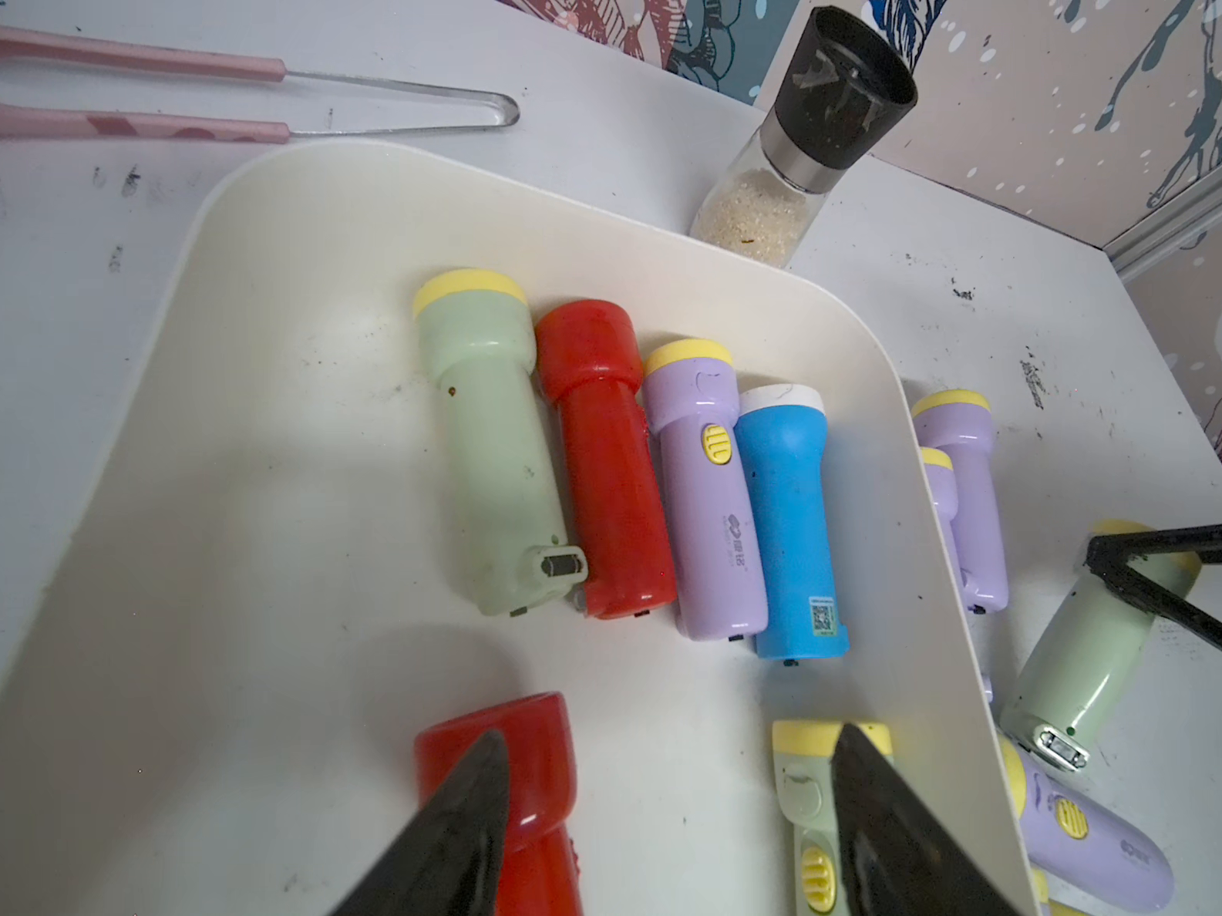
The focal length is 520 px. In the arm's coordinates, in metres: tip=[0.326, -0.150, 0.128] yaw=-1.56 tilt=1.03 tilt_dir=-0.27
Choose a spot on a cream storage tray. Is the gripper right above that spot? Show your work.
Cream storage tray: at (291, 480)
Where the gripper would land: (564, 751)
Error right in the image: about -0.097 m
Error up in the image: about 0.081 m
Image right, in the arm's axes = (cos(yaw), sin(yaw)) = (cos(-1.56), sin(-1.56)) = (0.011, -1.000)
Image up, in the arm's axes = (-sin(yaw), cos(yaw)) = (1.000, 0.011)
Move = error right * image right + error up * image up = -0.097 * (0.011, -1.000) + 0.081 * (1.000, 0.011) = (0.080, 0.098) m
Target = tip + move = (0.326, -0.150) + (0.080, 0.098) = (0.406, -0.052) m
Distance to move = sqrt(0.080^2 + 0.098^2) = 0.127 m
Lined up (within 0.02 m)? 0.127 >= 0.02, so no
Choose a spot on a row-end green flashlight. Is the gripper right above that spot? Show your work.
Row-end green flashlight: at (491, 449)
Where the gripper would land: (564, 751)
Error right in the image: about -0.034 m
Error up in the image: about 0.090 m
Image right, in the arm's axes = (cos(yaw), sin(yaw)) = (cos(-1.56), sin(-1.56)) = (0.011, -1.000)
Image up, in the arm's axes = (-sin(yaw), cos(yaw)) = (1.000, 0.011)
Move = error right * image right + error up * image up = -0.034 * (0.011, -1.000) + 0.090 * (1.000, 0.011) = (0.090, 0.035) m
Target = tip + move = (0.326, -0.150) + (0.090, 0.035) = (0.416, -0.115) m
Distance to move = sqrt(0.090^2 + 0.035^2) = 0.097 m
Lined up (within 0.02 m)? 0.097 >= 0.02, so no
